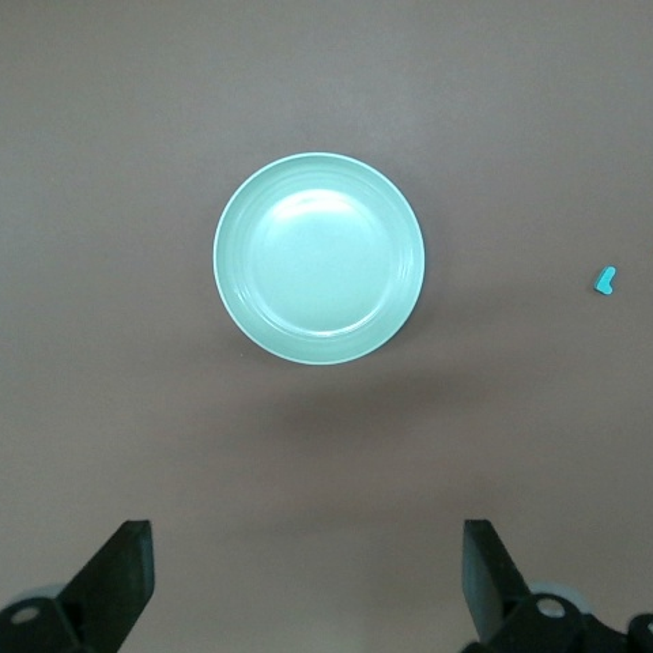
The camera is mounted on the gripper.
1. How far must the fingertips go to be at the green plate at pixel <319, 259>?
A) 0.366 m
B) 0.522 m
A)
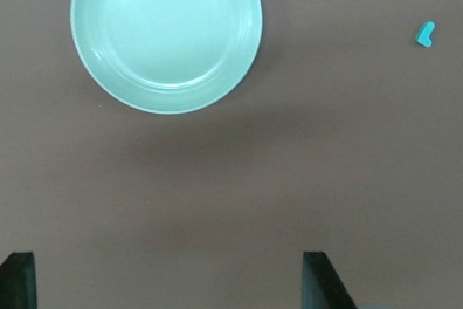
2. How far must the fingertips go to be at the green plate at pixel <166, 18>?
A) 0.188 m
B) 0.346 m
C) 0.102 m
B)
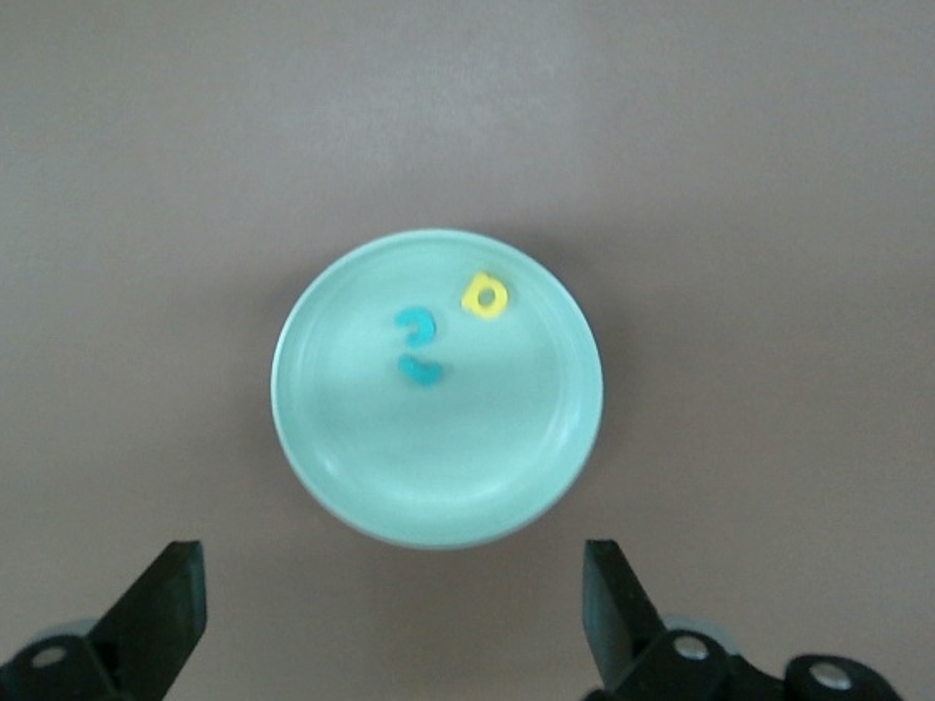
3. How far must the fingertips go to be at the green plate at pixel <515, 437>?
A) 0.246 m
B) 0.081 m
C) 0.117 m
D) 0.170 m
A)
